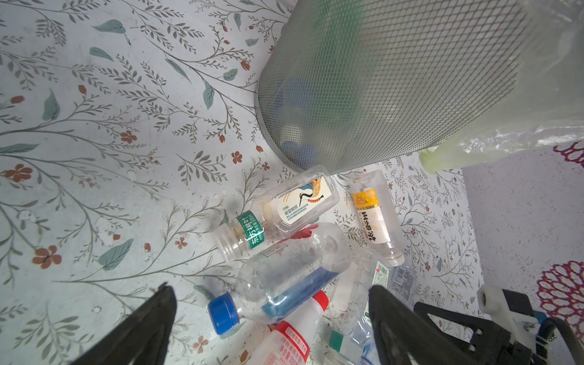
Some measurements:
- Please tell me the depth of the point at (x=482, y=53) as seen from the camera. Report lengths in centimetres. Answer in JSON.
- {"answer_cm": 11.2}
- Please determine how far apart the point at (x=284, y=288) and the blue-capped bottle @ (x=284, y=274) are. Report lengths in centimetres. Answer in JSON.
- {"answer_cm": 1.3}
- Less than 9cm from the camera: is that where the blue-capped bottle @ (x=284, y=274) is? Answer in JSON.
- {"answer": false}
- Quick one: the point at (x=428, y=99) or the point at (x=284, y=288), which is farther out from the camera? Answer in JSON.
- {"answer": "point at (x=284, y=288)"}
